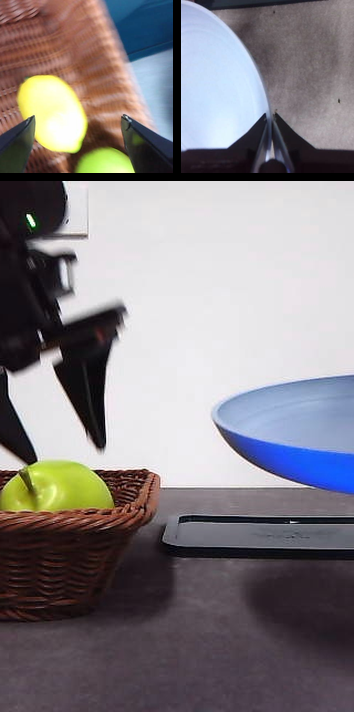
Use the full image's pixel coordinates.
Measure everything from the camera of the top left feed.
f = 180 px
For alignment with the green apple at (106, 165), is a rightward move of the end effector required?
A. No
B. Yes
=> B. Yes
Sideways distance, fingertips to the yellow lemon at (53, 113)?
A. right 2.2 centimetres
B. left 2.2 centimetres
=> B. left 2.2 centimetres
